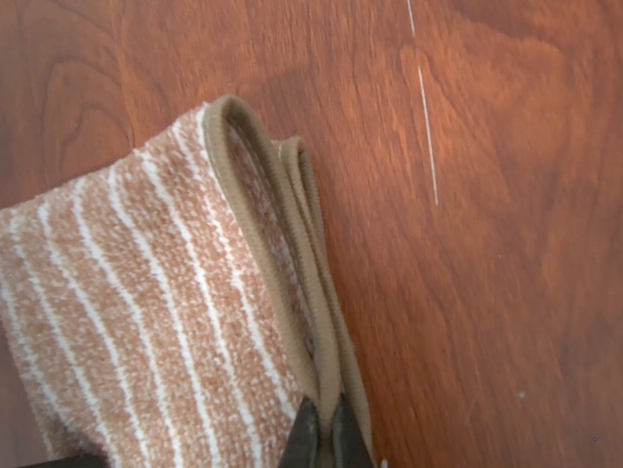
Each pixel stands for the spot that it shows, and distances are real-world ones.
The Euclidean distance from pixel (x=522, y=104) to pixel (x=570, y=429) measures 0.097 metres.
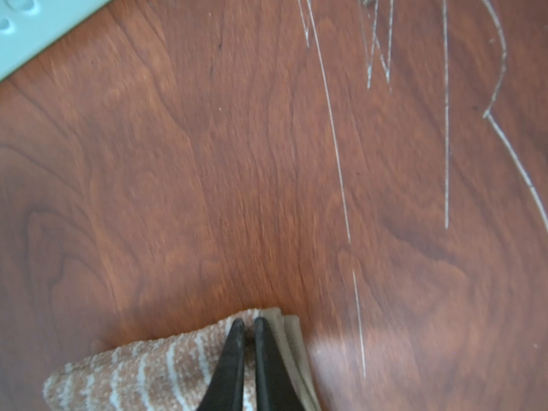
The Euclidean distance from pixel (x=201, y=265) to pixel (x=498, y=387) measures 0.137 metres.
